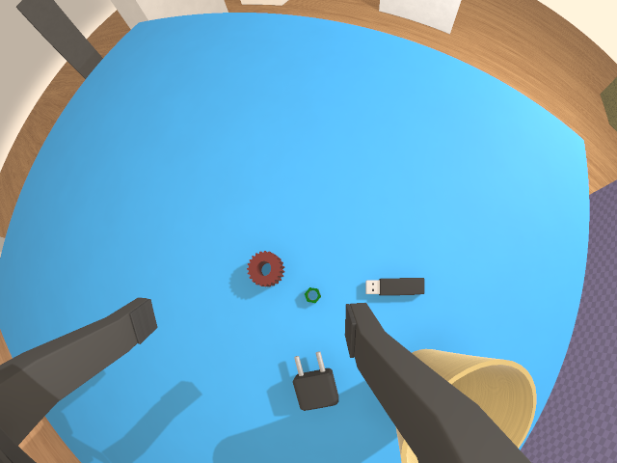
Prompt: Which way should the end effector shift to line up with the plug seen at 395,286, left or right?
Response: Right, that's it.

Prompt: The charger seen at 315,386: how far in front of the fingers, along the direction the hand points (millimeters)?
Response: The charger seen at 315,386: 49 millimeters.

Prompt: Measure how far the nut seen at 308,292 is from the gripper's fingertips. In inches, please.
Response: Something like 4.0 inches.

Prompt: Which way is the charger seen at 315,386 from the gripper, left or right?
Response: Right, no doubt.

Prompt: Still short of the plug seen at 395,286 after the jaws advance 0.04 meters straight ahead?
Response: yes

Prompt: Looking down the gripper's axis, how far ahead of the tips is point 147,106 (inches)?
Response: Point 147,106: 8.7 inches.

